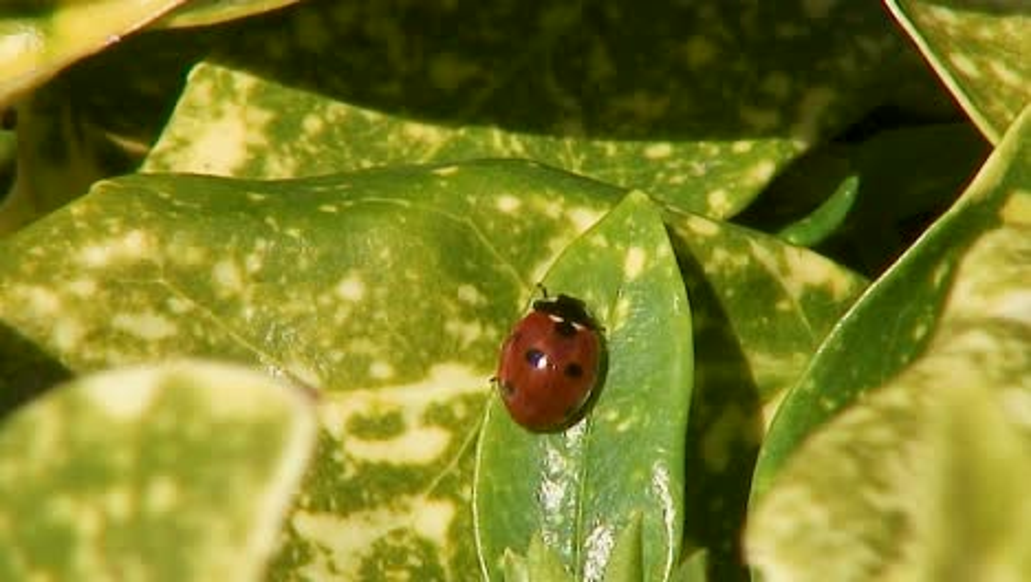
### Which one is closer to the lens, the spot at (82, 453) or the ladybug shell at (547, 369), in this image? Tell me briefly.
The spot at (82, 453), it seems.

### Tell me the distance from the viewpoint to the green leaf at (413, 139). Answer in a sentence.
It's about 18.0 cm away.

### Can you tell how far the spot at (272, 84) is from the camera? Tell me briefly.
Roughly 18.1 cm.

